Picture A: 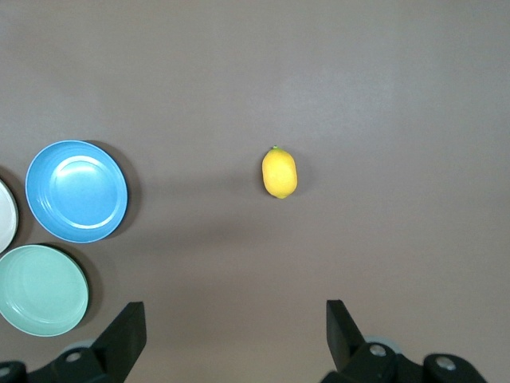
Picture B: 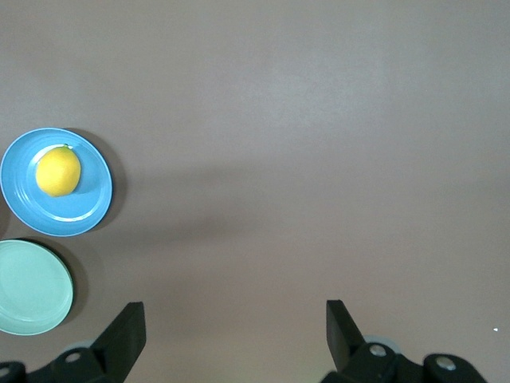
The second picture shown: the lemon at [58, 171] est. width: 7.7 centimeters
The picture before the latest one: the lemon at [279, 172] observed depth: 52.6 centimeters
